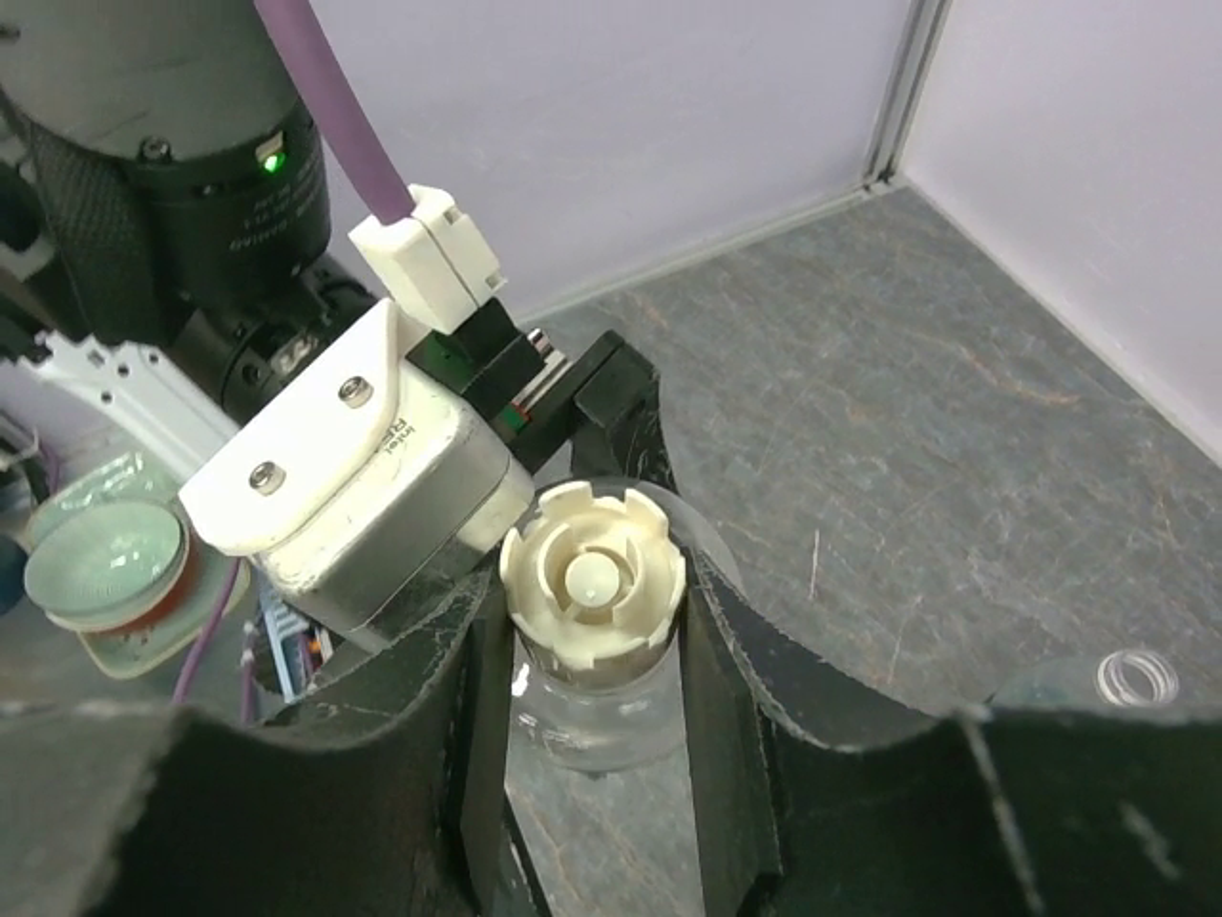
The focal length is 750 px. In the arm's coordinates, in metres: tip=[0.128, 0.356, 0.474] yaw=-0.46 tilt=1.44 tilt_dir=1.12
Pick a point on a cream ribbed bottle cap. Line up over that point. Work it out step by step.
Cream ribbed bottle cap: at (589, 572)
Spot straight below the gripper: (597, 564)
Error right in the image ~ 0.000 m
Error up in the image ~ -0.010 m
Image right, in the arm's axes = (cos(yaw), sin(yaw)) = (cos(-0.46), sin(-0.46)) = (0.896, -0.444)
Image up, in the arm's axes = (-sin(yaw), cos(yaw)) = (0.444, 0.896)
Move = error right * image right + error up * image up = 0.000 * (0.896, -0.444) + (-0.010) * (0.444, 0.896) = (-0.004, -0.009) m
Target = tip + move = (0.128, 0.356) + (-0.004, -0.009) = (0.124, 0.347) m
Distance to move = sqrt((-0.004)**2 + (-0.009)**2) = 0.010 m
Lined up to begin with (within 0.02 m)? 0.010 < 0.02, so yes
